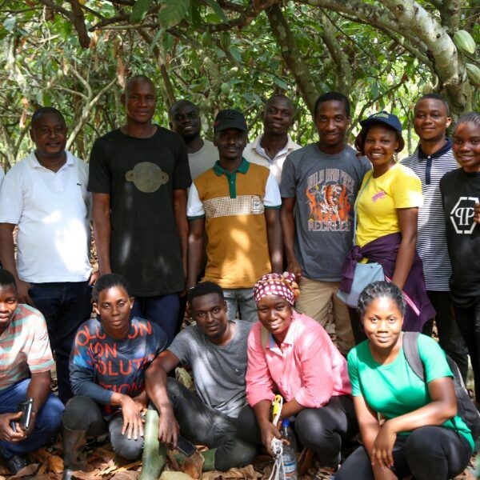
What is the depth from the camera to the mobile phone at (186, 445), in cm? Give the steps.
Edge pixels: (177, 441), (195, 452)
True size parallel to the image plane: about 11.7 cm
Apparent size = sqrt((195 - 177)^2 + (452 - 441)^2) = 21 px
Focal length: about 610 px
Distance from the camera = focal length * true size / apparent size = 610 * 11.7 / 21 = 339.9 cm
